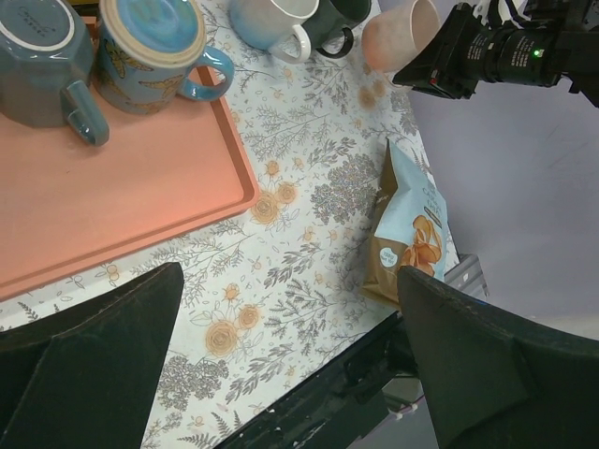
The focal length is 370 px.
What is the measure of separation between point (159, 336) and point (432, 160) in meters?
0.706

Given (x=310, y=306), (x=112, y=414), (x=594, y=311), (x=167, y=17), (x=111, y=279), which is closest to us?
(x=112, y=414)

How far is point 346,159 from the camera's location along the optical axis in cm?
57.4

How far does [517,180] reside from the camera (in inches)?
24.56

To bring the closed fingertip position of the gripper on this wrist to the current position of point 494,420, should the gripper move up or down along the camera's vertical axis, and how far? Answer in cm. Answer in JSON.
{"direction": "down", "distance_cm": 2.4}

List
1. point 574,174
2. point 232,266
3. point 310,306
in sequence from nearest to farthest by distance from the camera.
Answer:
point 232,266 → point 310,306 → point 574,174

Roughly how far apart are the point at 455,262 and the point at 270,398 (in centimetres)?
44.7

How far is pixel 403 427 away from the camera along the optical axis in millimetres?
585

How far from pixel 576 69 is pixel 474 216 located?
0.406m

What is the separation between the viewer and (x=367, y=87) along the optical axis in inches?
24.32

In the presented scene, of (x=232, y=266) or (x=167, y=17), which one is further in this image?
(x=232, y=266)

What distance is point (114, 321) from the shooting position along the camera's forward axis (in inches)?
3.69

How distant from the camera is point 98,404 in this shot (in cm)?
8.7

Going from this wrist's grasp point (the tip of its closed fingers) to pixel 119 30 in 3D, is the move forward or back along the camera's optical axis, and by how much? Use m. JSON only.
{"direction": "forward", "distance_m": 0.128}

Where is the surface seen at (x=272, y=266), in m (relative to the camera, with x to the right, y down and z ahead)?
(-0.025, 0.050, 0.481)

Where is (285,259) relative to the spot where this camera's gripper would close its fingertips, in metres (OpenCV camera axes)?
(-0.007, 0.025, 0.344)

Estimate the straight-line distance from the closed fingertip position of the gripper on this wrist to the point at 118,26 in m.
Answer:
0.251

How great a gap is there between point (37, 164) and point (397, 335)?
20.43 inches

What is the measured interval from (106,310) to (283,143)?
44.0 centimetres

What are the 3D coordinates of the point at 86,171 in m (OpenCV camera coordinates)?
(-0.202, -0.055, 0.358)

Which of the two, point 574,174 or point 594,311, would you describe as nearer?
point 574,174

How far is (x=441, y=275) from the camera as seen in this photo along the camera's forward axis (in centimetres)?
59.3

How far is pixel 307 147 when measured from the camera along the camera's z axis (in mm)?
533

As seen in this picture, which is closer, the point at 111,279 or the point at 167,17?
the point at 167,17

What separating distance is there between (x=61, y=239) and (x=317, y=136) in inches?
14.14

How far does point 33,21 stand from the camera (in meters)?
0.248

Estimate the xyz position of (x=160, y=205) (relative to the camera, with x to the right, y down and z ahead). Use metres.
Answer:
(-0.142, -0.024, 0.395)
